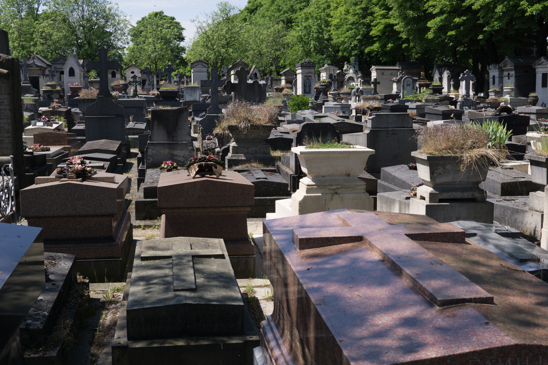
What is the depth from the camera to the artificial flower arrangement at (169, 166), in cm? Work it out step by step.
Opposite edges: (159, 167), (178, 166)
Actual size across the view ≈ 33.4 cm
Size in the image = sqrt((178 - 159)^2 + (167 - 166)^2) = 19 px
Focal length ≈ 490 px
Depth = focal length * actual size / size in the image = 490 * 33.4 / 19 = 861.4 cm
